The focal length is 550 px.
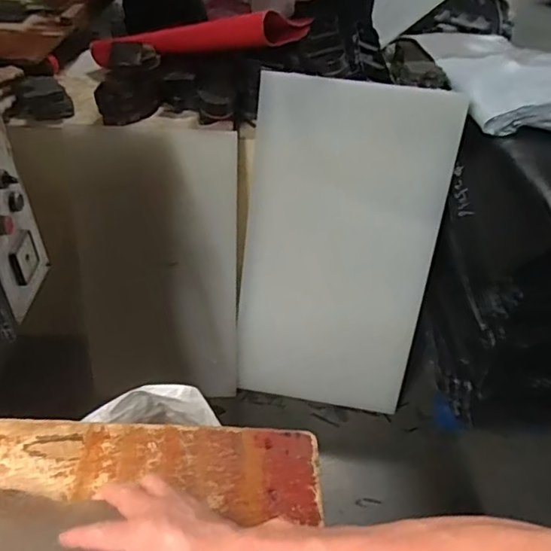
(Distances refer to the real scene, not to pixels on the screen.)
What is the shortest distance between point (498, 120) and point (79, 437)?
120.6 centimetres

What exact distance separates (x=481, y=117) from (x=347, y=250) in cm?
47.3

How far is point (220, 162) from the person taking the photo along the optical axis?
1.365m

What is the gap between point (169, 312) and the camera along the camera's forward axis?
5.070 feet

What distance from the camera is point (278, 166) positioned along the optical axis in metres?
1.419

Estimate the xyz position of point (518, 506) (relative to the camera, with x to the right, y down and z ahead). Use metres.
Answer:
(0.622, 0.592, 1.399)

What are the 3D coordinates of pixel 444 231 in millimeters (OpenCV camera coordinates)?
(429, -112, 1386)

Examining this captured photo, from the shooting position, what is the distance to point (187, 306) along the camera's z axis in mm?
1544

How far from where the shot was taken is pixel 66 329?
4.976ft

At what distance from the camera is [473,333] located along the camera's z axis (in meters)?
1.329

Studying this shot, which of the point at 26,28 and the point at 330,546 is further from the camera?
the point at 26,28

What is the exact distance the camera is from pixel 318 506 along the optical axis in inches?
20.19

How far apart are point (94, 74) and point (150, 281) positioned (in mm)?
622

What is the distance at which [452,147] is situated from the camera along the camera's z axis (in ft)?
4.442

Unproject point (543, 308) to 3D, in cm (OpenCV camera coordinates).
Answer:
(60.7, 7.6, 123.5)

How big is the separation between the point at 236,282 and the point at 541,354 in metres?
0.789

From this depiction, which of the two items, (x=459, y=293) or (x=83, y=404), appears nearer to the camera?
(x=459, y=293)

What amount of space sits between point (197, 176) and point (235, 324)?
43.6 cm

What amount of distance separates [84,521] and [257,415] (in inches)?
41.67

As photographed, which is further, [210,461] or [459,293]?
[459,293]

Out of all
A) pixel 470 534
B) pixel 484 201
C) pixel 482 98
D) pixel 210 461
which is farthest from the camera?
pixel 482 98

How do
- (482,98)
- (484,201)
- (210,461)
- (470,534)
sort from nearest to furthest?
(470,534), (210,461), (484,201), (482,98)

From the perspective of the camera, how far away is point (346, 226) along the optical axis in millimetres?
1460
